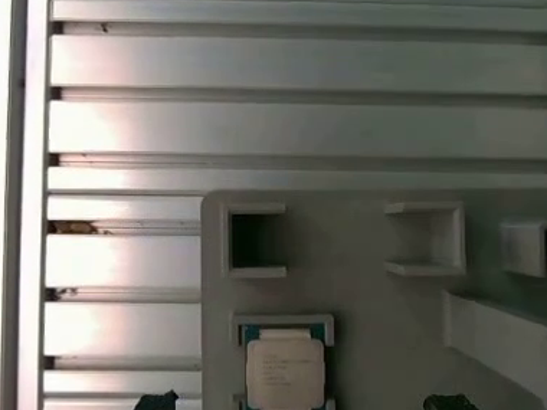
Q1. Estimate the true distance between the slatted aluminium table at pixel (311, 56) and the cpu at pixel (285, 369). (Unit: centimetres) Roughly is fine. Number only.
A1. 18

Q2. How far is the spot at (65, 16) from me, looking through this camera (centimetres)? Roughly is fine. Number only.
A2. 34

Q3. camera to the cpu at pixel (285, 369) distance pls
(Unit: centimetres) Roughly is fine. Number only.
A3. 32

Q4. how far between the spot at (206, 387) and the spot at (336, 5)
(Unit: centimetres) Roughly is fine. Number only.
A4. 24

Q5. What's the camera's distance to the spot at (97, 94) (centimetres)? Roughly is fine. Number only.
A5. 34

